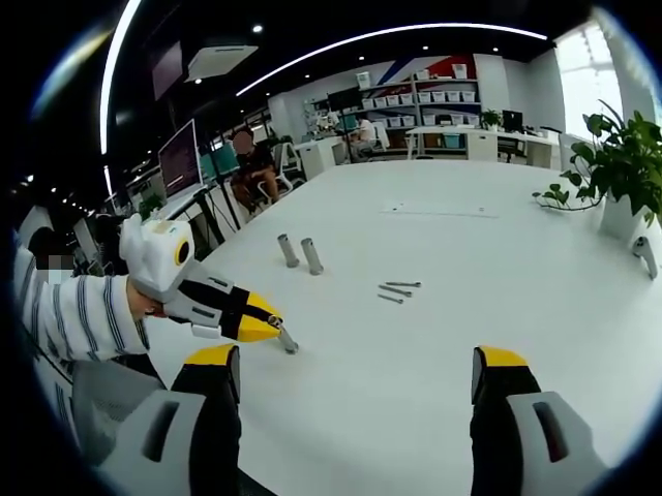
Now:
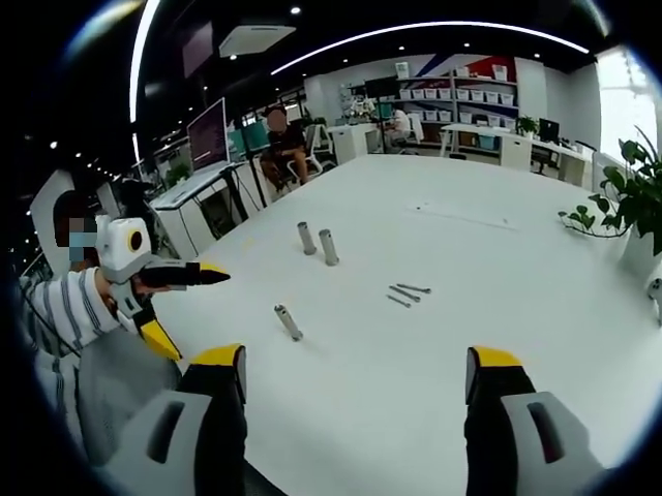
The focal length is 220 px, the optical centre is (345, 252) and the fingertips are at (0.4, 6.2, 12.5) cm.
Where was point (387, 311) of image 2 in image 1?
[379, 311]
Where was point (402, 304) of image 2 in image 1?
[394, 301]
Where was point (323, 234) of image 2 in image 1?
[305, 242]
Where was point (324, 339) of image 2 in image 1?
[320, 348]
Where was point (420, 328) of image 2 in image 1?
[414, 323]
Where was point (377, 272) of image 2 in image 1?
[363, 274]
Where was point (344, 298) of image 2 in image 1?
[335, 303]
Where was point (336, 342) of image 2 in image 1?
[333, 348]
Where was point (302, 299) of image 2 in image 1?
[293, 311]
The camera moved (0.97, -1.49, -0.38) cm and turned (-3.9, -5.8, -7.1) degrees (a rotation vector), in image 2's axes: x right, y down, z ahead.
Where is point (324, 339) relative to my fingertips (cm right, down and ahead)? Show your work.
Same point in image 1: (320, 348)
Lens distortion: small
With the camera's turn undone = (320, 348) rotated by (3.9, 5.8, 7.1) degrees = (332, 328)
Disparity in y = 328 − 339 = -11 px
Pixels from centre = 328 − 252 = 76 px
Depth = (focal length × move down − pixels from centre × move ahead) ÷ disparity = (220 × (-1.49) − 76 × (-0.38)) ÷ (-11) = (-327.8 − (-28.88)) ÷ (-11) = -298.92 ÷ (-11) = 27.2 cm
Right of the camera ≈ -2.7 cm
Down from the camera ≈ 11.5 cm
From the fingertips = (right, down, depth) − fingertips = (-2.7, 11.5, 27.2) − (0.4, 6.2, 12.5) = (-3.1, 5.3, 14.7) cm
Between the fingers? no
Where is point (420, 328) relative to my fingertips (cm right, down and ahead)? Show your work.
Same point in image 1: (414, 323)
Lens distortion: too large to triangulate
Depth ≈ 25.7 cm
Right of the camera ≈ 9.6 cm
Down from the camera ≈ 9.7 cm
From the fingertips = (right, down, depth) − fingertips = (9.6, 9.7, 25.7) − (0.4, 6.2, 12.5) = (9.2, 3.5, 13.2) cm
Between the fingers? no
